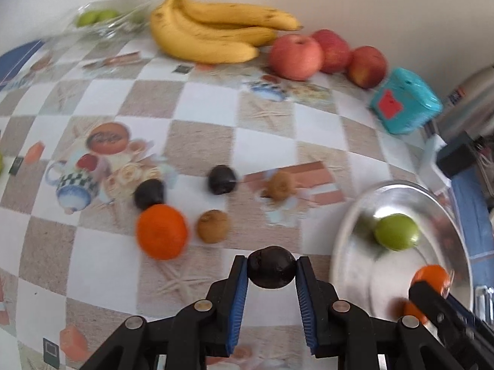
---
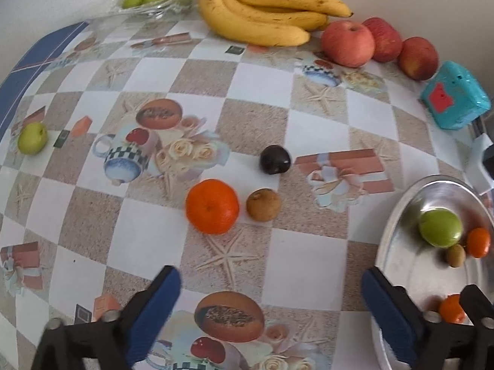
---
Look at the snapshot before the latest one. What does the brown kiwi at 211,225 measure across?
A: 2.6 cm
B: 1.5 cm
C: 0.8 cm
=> A
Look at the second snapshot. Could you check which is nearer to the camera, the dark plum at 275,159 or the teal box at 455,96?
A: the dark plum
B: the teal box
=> A
